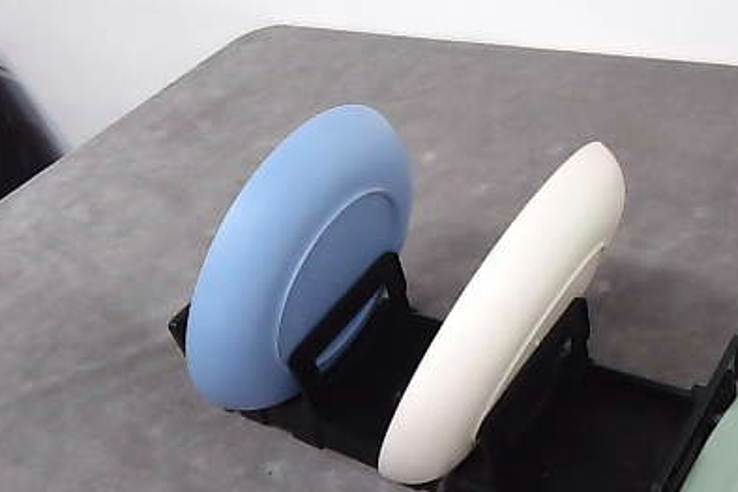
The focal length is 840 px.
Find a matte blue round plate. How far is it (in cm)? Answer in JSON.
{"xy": [321, 210], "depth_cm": 44.3}
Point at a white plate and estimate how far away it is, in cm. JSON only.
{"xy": [542, 262], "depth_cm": 32.3}
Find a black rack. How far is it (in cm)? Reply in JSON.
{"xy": [587, 448], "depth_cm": 47.4}
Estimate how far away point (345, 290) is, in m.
0.51
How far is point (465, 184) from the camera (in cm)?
70.7
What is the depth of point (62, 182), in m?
0.89
